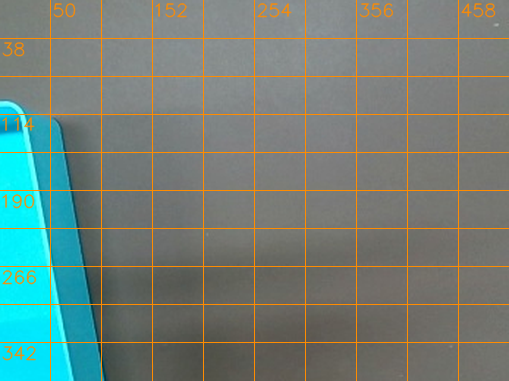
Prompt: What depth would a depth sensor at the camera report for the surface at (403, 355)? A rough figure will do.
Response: about 55 cm

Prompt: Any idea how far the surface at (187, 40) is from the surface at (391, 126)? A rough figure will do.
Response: about 20 cm

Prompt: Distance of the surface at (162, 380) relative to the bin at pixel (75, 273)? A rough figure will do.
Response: about 14 cm

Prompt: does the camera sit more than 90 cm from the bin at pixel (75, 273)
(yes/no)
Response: no

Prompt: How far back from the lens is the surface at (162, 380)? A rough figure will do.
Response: about 55 cm

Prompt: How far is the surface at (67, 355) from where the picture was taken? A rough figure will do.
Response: about 44 cm

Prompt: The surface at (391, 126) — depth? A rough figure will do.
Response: about 52 cm

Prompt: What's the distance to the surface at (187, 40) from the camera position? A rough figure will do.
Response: about 51 cm

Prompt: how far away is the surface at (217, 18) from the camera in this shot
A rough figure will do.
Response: about 51 cm

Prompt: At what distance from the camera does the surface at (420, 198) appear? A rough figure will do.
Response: about 53 cm

